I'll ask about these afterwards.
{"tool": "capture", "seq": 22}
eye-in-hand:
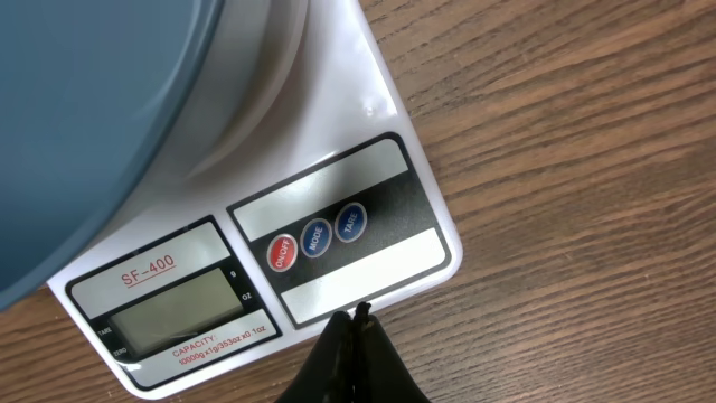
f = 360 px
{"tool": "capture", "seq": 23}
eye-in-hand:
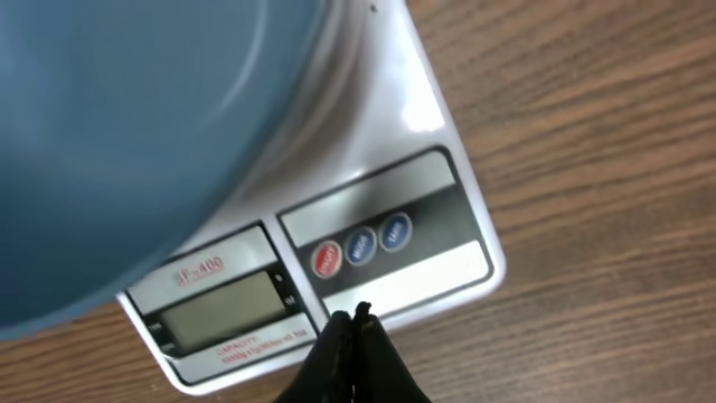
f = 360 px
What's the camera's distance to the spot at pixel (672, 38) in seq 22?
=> 13.8 cm
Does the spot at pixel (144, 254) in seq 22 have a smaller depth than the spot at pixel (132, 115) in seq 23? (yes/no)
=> no
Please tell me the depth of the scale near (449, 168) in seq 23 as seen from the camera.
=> 13.0 cm
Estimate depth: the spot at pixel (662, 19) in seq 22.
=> 13.7 cm
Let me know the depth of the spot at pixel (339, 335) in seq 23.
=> 7.8 cm
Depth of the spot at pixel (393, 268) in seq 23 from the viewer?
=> 14.0 cm
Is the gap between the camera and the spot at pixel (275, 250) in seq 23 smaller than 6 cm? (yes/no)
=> no
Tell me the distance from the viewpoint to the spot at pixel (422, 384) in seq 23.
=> 16.2 cm
